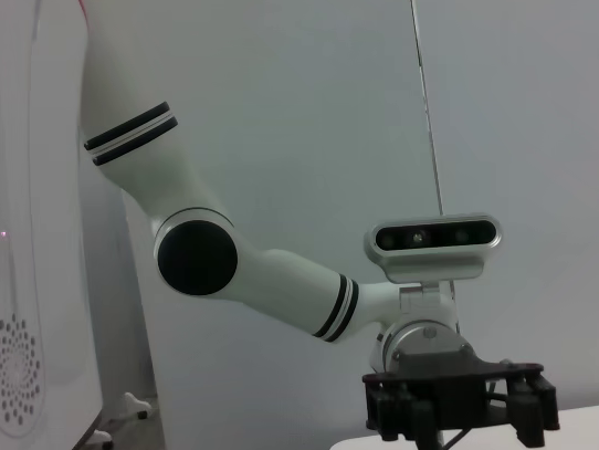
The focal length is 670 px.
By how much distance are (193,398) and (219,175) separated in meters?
0.290

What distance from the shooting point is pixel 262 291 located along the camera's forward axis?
0.531 m

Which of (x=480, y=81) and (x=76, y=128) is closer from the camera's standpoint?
(x=76, y=128)

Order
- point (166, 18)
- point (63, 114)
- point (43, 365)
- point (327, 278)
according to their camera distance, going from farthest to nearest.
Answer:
point (166, 18)
point (327, 278)
point (63, 114)
point (43, 365)

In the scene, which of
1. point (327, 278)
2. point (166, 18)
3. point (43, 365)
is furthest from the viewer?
point (166, 18)

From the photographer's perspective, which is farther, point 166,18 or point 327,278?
point 166,18

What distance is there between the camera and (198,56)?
0.837 meters

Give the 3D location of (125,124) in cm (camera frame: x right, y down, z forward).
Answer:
(-12.5, -7.2, 48.6)

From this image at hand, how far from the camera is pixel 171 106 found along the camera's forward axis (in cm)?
84.3

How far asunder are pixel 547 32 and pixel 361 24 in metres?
0.232

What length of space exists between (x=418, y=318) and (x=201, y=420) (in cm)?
43.8

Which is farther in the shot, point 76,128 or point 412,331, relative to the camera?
point 412,331

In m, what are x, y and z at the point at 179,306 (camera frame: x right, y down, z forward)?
(-0.153, 0.105, 0.864)

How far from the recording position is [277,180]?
2.788ft

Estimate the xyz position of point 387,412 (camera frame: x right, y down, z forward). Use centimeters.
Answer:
(5.9, 12.6, 45.1)

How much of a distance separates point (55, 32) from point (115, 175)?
162mm

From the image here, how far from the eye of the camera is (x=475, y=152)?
84.4 cm

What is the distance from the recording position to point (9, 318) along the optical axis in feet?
0.876

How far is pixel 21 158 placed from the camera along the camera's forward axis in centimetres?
29.4

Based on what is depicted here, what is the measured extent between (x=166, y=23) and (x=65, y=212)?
0.551m

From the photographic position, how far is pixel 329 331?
1.810ft

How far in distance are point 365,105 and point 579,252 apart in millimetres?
332

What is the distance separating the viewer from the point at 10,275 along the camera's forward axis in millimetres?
271
